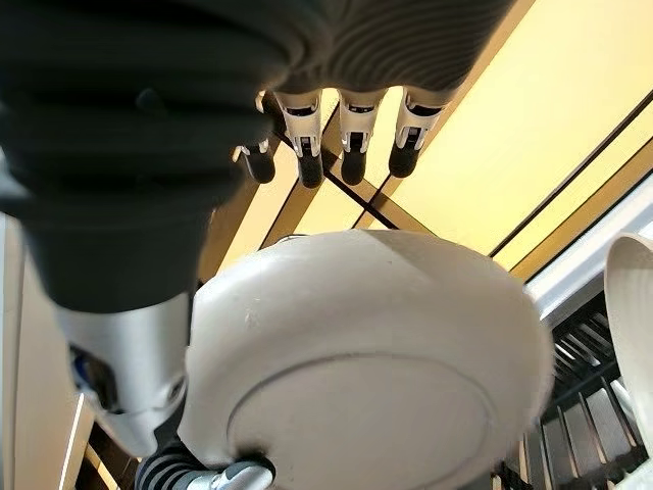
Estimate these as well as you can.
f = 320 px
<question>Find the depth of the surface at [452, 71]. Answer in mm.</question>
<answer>88 mm</answer>
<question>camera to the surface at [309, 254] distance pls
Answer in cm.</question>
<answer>15.0 cm</answer>
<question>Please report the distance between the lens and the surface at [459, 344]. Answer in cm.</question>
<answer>15.5 cm</answer>
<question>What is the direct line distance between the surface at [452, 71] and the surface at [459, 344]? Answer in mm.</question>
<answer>118 mm</answer>
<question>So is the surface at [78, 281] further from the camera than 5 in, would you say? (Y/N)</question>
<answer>N</answer>
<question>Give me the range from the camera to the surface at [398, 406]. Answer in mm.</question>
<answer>177 mm</answer>
